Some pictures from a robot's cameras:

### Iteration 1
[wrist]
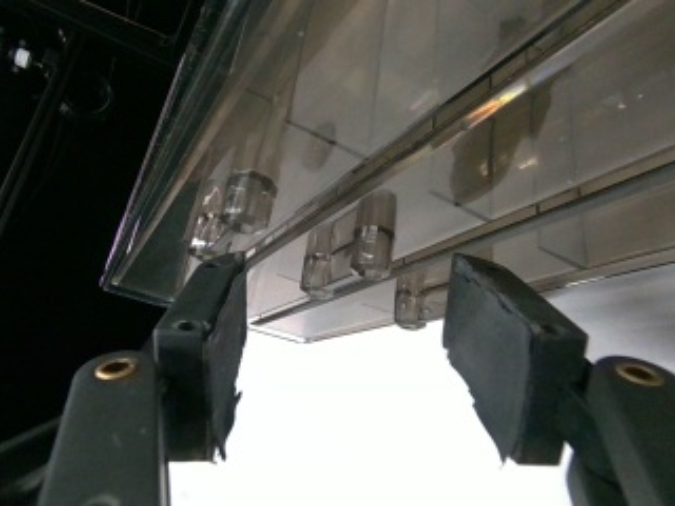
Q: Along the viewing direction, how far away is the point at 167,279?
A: 17.5 centimeters.
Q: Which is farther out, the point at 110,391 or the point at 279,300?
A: The point at 279,300.
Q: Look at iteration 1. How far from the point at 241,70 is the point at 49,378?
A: 108.2 centimeters.

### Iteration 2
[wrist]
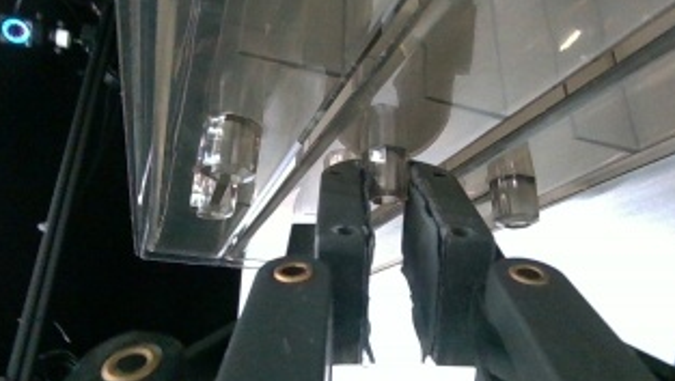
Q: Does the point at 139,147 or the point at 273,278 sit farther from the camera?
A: The point at 139,147.
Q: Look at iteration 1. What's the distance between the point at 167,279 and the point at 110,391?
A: 12.1 centimeters.

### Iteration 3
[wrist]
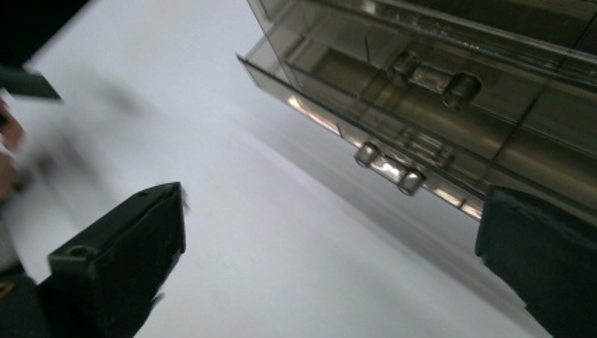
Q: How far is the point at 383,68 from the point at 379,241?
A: 10.2 centimeters.
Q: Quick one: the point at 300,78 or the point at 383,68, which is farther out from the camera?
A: The point at 300,78.
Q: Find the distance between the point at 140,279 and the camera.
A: 6.8 centimeters.

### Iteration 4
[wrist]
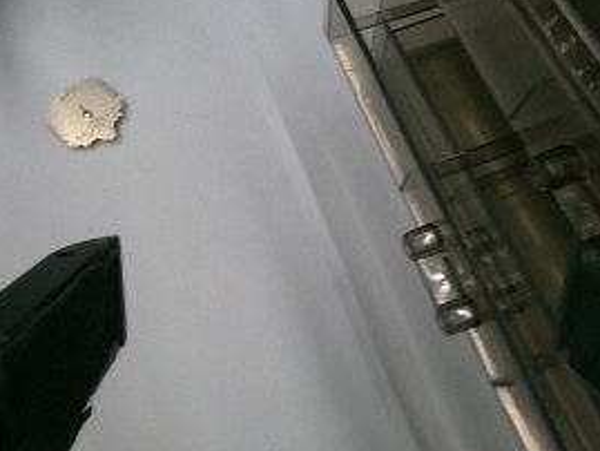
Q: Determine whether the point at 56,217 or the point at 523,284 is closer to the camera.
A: The point at 523,284.
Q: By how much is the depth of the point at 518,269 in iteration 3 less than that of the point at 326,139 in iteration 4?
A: 15.6 centimeters.
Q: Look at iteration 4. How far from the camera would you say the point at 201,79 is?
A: 24.2 centimeters.
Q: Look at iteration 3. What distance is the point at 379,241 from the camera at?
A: 18.9 centimeters.
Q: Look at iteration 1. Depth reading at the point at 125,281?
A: 18.0 centimeters.
